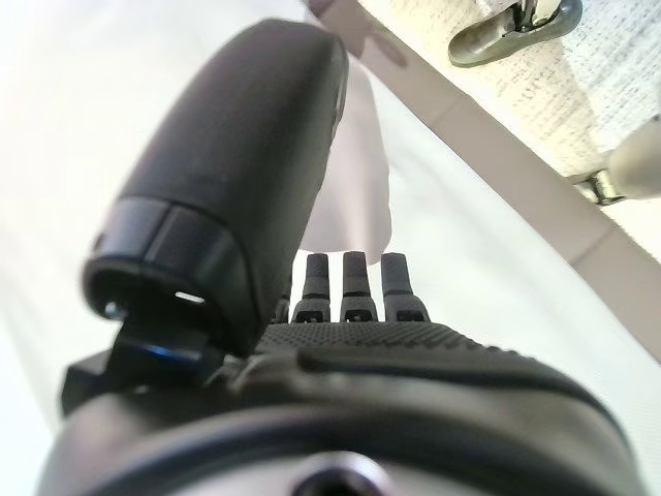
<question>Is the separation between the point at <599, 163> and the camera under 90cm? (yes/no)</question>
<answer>yes</answer>
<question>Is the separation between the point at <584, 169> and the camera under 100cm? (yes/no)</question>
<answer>yes</answer>
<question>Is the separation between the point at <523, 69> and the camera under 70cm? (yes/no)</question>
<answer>yes</answer>
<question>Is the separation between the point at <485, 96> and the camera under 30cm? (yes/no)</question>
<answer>no</answer>
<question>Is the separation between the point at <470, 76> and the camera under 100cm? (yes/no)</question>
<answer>yes</answer>
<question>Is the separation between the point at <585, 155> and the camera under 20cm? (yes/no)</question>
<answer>no</answer>
